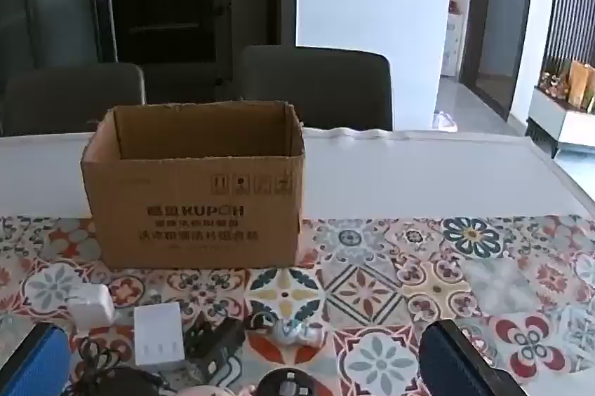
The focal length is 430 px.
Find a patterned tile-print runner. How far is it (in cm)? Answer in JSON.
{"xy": [546, 294], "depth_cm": 44.9}
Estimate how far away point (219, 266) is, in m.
0.504
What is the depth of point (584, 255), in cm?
50.0
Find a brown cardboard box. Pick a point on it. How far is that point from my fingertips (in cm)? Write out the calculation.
Where the fingertips would meet: pixel (246, 321), depth ≈ 12.9 cm
Brown cardboard box: pixel (187, 186), depth ≈ 43.5 cm
Ahead = object depth - fingertip depth = 43.5 - 12.9 = 30.6 cm
Right of the fingertips ≈ -5.7 cm
Down from the fingertips ≈ -5.3 cm
Distance = √(ahead² + right² + down²) = √(30.6² + (-5.7)² + (-5.3)²) = 31.6 cm
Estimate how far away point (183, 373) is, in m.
0.392
